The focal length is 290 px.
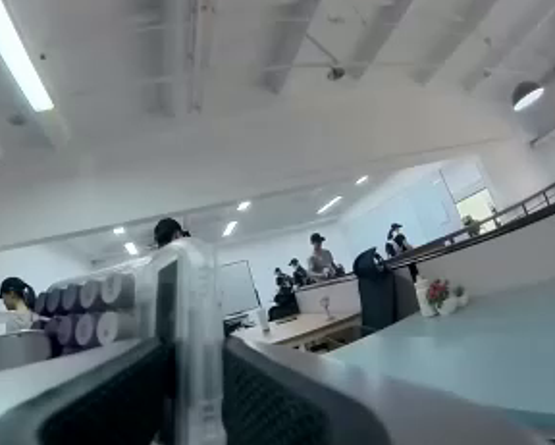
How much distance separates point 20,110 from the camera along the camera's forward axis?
169.5 cm

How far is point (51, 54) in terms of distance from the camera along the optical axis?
5.713 ft

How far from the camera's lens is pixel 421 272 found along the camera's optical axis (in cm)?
161.4

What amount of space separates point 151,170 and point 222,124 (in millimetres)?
1057

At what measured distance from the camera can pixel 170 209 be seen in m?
2.938

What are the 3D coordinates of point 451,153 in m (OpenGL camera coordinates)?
(2.917, 1.063, -4.609)

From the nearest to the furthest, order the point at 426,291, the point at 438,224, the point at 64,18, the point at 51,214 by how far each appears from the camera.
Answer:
the point at 426,291
the point at 64,18
the point at 51,214
the point at 438,224

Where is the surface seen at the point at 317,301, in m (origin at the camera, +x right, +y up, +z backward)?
(0.378, -0.733, -2.757)

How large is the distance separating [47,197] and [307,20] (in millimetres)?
3406

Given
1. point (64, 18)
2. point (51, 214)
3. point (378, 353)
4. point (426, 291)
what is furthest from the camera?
point (51, 214)

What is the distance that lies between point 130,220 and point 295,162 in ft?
6.787

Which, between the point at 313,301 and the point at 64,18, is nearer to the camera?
the point at 64,18

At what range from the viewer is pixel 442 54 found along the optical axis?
4.165 metres

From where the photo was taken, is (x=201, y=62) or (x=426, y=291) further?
(x=201, y=62)

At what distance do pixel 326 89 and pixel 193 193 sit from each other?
2.496m

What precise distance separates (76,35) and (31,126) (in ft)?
4.041

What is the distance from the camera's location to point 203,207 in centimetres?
308.4

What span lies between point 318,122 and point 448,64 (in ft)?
8.827

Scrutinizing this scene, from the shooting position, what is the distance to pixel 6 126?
2.060 meters

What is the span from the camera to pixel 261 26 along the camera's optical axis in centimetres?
267.2

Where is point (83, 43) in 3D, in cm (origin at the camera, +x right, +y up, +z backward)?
(-160.2, 155.9, -183.2)

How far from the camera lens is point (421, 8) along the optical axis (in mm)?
3223

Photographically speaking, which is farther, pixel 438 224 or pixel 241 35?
pixel 438 224
